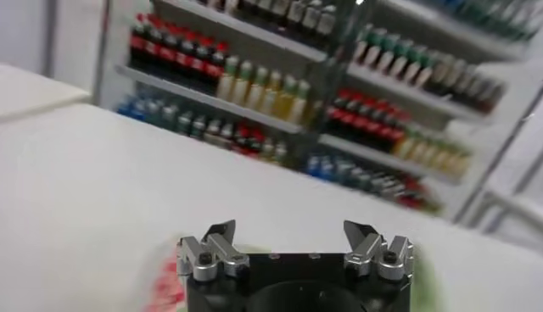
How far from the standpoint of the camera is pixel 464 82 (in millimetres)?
1401

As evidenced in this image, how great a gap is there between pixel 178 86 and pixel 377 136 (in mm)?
1012

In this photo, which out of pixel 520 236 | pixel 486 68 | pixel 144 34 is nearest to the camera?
pixel 144 34

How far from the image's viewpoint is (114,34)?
1233 millimetres

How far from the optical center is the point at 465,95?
1.44 metres

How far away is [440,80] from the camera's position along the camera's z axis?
139.3 centimetres

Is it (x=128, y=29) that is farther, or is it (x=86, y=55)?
(x=86, y=55)

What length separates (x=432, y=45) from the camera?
162.6 cm

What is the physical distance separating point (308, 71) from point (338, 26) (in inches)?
15.56

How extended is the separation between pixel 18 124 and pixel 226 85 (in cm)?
96.9

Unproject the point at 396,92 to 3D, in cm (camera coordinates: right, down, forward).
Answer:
(74.2, -40.1, 165.2)

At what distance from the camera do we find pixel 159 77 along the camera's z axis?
1258mm

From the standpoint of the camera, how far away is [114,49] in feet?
4.14

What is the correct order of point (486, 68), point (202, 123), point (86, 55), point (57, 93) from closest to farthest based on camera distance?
point (57, 93), point (202, 123), point (486, 68), point (86, 55)

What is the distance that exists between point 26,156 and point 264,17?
3.778 feet

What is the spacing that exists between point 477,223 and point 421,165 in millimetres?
382

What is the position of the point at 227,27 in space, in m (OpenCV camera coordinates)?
(-0.234, -0.709, 1.488)

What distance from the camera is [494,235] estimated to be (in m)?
2.39

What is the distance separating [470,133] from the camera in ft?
5.31

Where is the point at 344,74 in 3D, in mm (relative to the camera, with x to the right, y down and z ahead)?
(318, -378, 1225)

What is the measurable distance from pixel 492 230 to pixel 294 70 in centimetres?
222.0

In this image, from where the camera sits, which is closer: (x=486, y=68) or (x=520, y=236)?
(x=486, y=68)

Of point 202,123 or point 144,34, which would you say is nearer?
point 144,34
